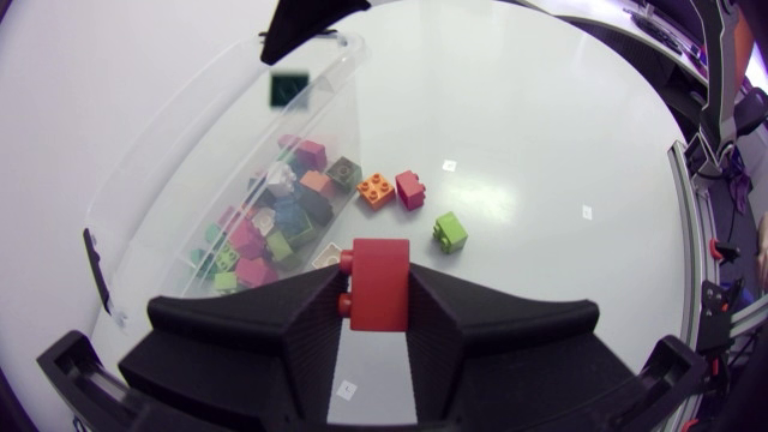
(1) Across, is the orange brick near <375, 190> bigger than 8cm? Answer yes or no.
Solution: No
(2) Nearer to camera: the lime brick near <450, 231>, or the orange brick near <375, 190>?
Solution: The lime brick
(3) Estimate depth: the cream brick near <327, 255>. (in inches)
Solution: 10.7in
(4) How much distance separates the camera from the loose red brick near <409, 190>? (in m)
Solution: 0.285m
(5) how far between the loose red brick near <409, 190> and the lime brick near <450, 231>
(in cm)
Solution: 6.2cm
